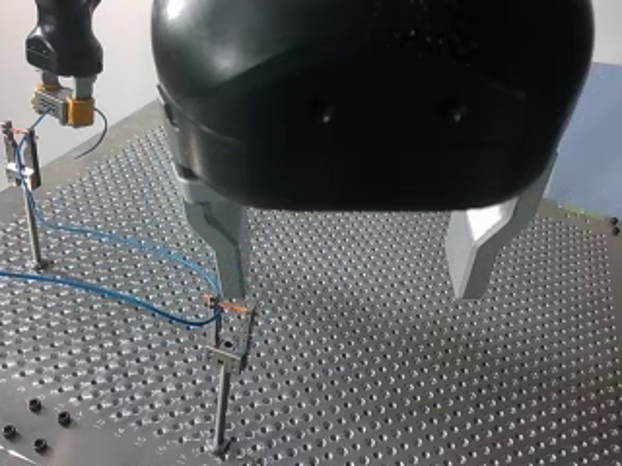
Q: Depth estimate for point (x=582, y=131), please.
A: Around 1218 mm
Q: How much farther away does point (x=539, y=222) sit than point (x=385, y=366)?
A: Around 288 mm
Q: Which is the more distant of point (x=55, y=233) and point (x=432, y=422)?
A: Point (x=55, y=233)
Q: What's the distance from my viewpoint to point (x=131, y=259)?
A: Around 683 mm
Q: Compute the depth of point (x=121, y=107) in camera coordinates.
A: Around 1732 mm
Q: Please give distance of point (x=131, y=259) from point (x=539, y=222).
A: Around 592 mm
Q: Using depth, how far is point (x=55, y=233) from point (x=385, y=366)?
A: Around 415 mm
